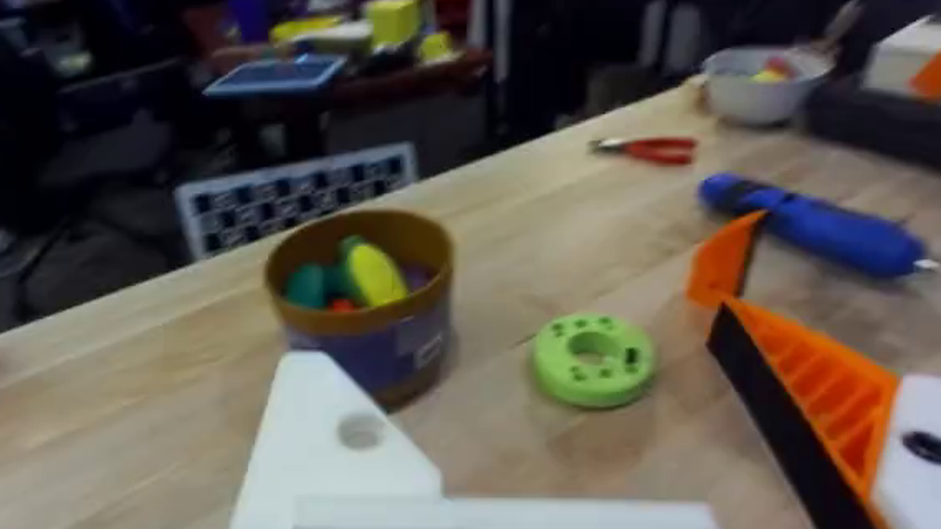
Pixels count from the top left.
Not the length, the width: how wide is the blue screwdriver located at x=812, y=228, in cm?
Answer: Best guess: 4.8 centimeters.
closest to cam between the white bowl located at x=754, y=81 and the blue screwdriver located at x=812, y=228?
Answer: It's the blue screwdriver.
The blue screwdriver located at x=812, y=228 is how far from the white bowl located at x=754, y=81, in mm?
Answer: Around 310 millimeters.
